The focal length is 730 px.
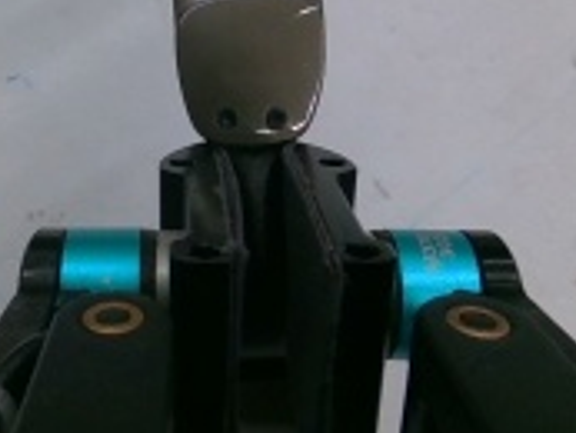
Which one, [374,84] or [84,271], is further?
[374,84]

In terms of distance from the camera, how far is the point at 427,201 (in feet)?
0.630

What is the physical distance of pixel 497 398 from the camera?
66 millimetres

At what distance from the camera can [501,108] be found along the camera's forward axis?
0.199 m

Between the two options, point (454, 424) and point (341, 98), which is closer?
point (454, 424)

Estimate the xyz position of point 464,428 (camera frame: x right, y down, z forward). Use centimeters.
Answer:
(1.5, 1.8, 6.7)

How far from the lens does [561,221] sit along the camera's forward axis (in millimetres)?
198

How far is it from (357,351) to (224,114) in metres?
0.050

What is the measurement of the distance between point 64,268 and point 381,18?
13.7cm

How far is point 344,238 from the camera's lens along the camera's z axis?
87mm

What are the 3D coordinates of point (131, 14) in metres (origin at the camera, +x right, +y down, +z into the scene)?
(-0.041, -0.053, 0.183)

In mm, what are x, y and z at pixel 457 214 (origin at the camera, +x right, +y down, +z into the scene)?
(42, -1, 193)

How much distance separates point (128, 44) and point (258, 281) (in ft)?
0.323

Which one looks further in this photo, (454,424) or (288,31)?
(288,31)

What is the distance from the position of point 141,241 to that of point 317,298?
22 mm

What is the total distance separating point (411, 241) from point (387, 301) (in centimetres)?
1.1

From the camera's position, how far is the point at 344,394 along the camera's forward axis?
0.086 meters

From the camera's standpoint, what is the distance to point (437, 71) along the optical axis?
197mm

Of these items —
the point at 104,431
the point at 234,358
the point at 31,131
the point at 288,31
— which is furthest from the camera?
the point at 31,131

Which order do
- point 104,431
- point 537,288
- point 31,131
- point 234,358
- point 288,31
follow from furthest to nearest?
1. point 537,288
2. point 31,131
3. point 288,31
4. point 234,358
5. point 104,431

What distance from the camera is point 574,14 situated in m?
0.207

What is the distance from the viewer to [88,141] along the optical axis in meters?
0.177

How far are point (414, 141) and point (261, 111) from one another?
85mm
